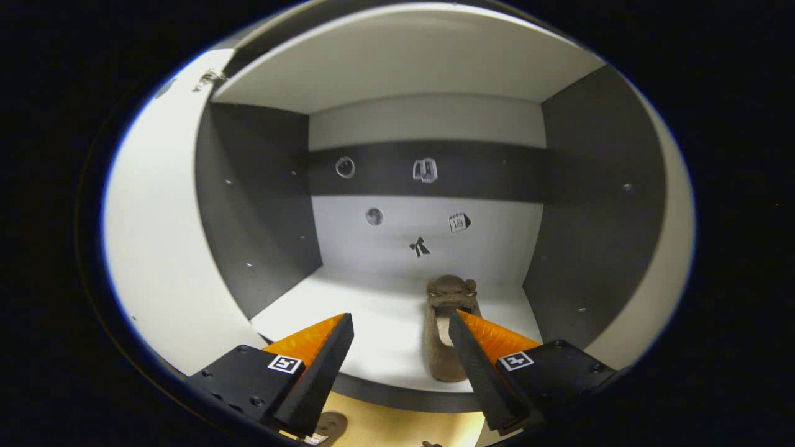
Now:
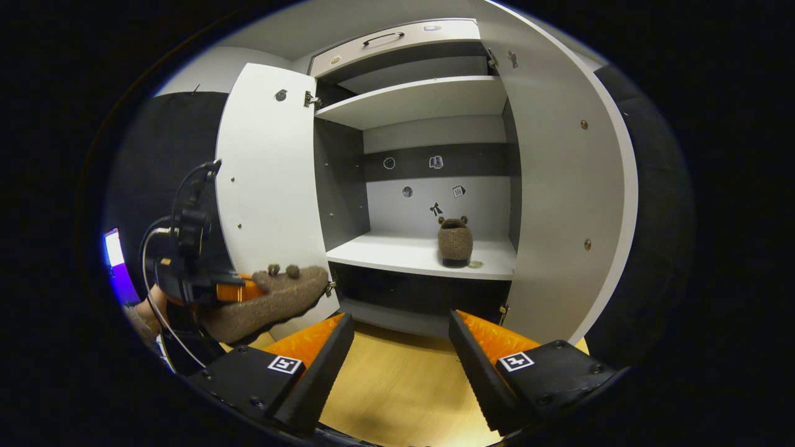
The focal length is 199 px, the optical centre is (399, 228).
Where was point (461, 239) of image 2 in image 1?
hidden
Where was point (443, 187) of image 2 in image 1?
[435, 213]
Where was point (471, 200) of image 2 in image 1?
[480, 238]
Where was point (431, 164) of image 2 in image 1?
[416, 174]
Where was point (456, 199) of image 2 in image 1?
[454, 235]
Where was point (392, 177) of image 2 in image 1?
[350, 190]
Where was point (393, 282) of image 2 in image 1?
hidden
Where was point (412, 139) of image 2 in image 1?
[386, 128]
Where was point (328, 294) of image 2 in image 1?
hidden
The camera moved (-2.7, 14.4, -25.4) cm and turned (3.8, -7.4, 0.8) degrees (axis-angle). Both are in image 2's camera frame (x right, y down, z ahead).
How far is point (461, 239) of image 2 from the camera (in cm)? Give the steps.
Same point in image 1: hidden, so can't triangulate
Depth by eye ≈ 38.8 cm
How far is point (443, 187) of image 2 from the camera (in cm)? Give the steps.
Same point in image 1: (435, 213)
Lens distortion: too large to triangulate
Depth by eye ≈ 62.0 cm
